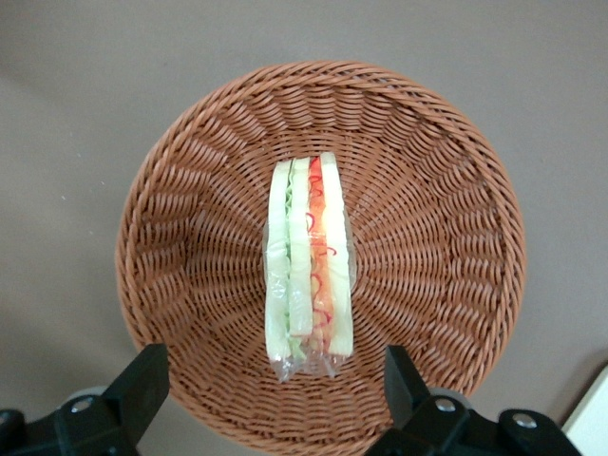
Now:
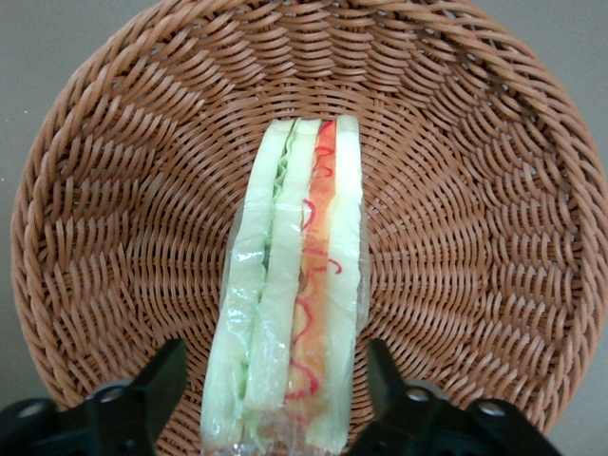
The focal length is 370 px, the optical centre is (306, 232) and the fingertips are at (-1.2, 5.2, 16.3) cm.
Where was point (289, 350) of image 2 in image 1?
[311, 302]
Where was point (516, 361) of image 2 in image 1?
[476, 304]
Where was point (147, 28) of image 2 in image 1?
[191, 120]
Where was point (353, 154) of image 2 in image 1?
[335, 178]
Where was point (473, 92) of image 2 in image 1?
[408, 124]
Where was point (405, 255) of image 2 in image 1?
[384, 241]
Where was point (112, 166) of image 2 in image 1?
[172, 211]
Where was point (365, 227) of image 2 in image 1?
[349, 224]
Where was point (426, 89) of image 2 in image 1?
[378, 125]
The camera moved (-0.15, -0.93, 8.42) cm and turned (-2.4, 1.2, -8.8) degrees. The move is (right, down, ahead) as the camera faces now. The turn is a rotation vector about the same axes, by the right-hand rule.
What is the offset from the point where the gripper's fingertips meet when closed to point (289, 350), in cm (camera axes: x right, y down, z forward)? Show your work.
In image 1: (311, 302)
Lens distortion: small
Without the rotation = (311, 302) rotated by (2.4, -1.2, 8.8) degrees = (294, 285)
Parallax in y = 285 - 350 = -65 px
Pixels from centre = 285 - 232 = 53 px
Depth = (focal length * move down - pixels from centre * move ahead) / parallax = (370 * (-0.93) - 53 * 8.42) / (-65) = (-344.1 - 446.26) / (-65) = -790.36 / (-65) = 12.2 cm
Right of the camera = (x - centre x) * depth / focal length = (289 - 306) * 12.2 / 370 = -0.6 cm
Down from the camera = (y - centre y) * depth / focal length = (350 - 232) * 12.2 / 370 = 3.9 cm
From the fingertips = (right, down, depth) - fingertips = (-0.6, 3.9, 12.2) - (-1.2, 5.2, 16.3) = (0.6, -1.3, -4.1) cm
Would the fingertips close on that exact spot? no
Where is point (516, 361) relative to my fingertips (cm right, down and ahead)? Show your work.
In image 1: (476, 304)
Lens distortion: small
Without the rotation = (476, 304) rotated by (2.4, -1.2, 8.8) degrees = (454, 312)
Parallax in x = 454 - 516 = -62 px
Pixels from centre = 454 - 306 = 148 px
Depth = (focal length * move right - pixels from centre * move ahead) / parallax = (370 * (-0.15) - 148 * 8.42) / (-62) = (-55.5 - 1246.16) / (-62) = -1301.66 / (-62) = 21.0 cm
Right of the camera = (x - centre x) * depth / focal length = (516 - 306) * 21.0 / 370 = 11.9 cm
Down from the camera = (y - centre y) * depth / focal length = (361 - 232) * 21.0 / 370 = 7.3 cm
From the fingertips = (right, down, depth) - fingertips = (11.9, 7.3, 21.0) - (-1.2, 5.2, 16.3) = (13.1, 2.1, 4.7) cm
Would the fingertips close on that exact spot? no
